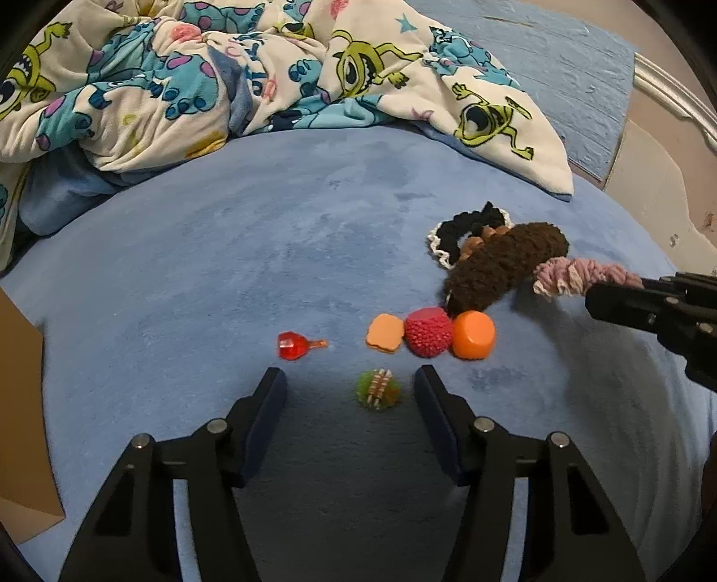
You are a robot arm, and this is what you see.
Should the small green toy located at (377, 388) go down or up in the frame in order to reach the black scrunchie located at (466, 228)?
up
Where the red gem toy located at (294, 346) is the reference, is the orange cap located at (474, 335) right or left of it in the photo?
right
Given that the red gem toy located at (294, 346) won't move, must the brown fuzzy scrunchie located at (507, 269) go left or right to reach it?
left
